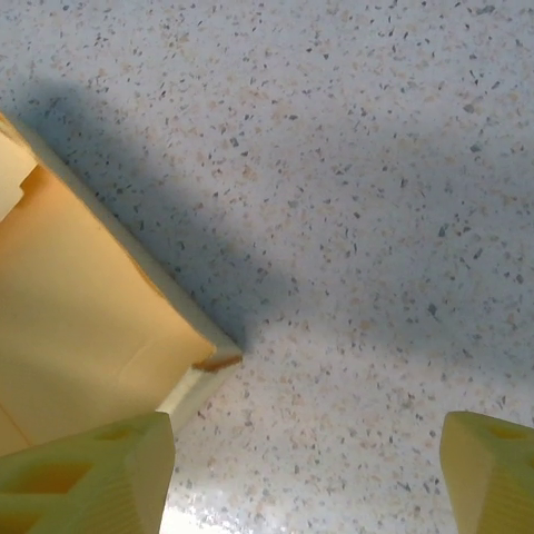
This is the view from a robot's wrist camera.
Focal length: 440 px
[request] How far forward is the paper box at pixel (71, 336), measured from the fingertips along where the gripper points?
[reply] 9.3cm
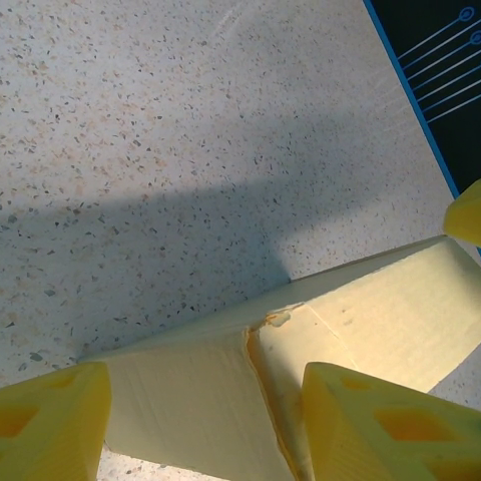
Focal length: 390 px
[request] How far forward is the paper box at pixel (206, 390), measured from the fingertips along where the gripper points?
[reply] 0.6cm
